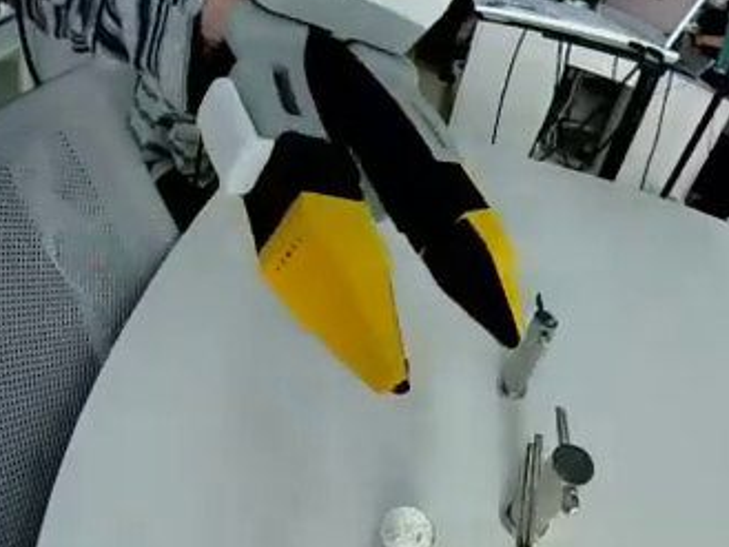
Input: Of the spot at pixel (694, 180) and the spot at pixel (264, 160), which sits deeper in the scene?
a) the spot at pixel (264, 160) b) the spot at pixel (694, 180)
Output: b
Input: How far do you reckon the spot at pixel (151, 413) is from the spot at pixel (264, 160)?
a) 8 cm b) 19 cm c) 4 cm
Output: b
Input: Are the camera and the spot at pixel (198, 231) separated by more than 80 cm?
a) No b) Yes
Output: a
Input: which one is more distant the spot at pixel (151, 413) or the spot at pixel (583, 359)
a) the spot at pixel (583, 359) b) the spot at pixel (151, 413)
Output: a
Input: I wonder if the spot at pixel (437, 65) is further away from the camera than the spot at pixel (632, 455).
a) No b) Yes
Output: b
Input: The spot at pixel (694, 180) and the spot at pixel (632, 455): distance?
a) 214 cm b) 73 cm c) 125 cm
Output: a
